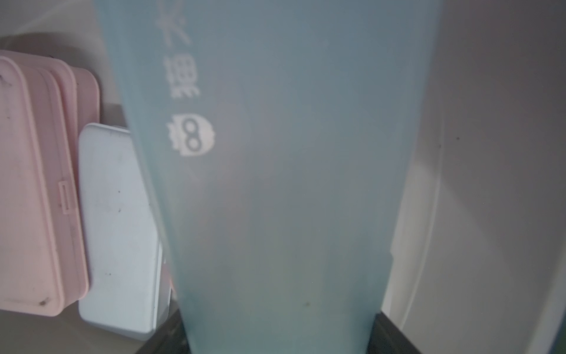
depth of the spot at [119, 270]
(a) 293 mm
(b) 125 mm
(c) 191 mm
(c) 191 mm

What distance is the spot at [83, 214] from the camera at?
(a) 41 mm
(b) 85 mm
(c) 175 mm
(c) 175 mm

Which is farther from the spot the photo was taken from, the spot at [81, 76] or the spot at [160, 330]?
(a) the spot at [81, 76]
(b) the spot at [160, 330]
(a) the spot at [81, 76]

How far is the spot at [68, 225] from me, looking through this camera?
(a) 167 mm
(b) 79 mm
(a) 167 mm

